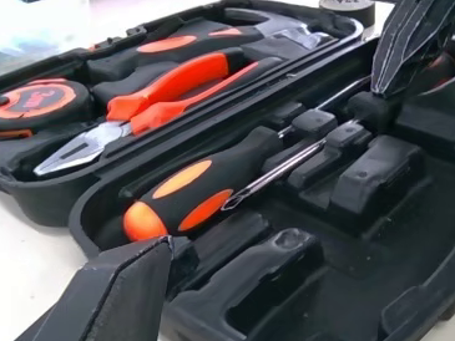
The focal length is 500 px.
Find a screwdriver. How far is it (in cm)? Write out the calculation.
Position in the image: (191, 196)
Opposite edges: (197, 161), (224, 205)
Size in the image = √((224 - 197)² + (205 - 161)²) = 52 px
True size ≈ 2.2 cm
Distance = focal length · true size / size in the image = 500 · 2.2 / 52 = 21.2 cm
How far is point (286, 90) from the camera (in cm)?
26.1
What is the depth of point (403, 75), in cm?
24.7
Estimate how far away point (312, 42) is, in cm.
32.0
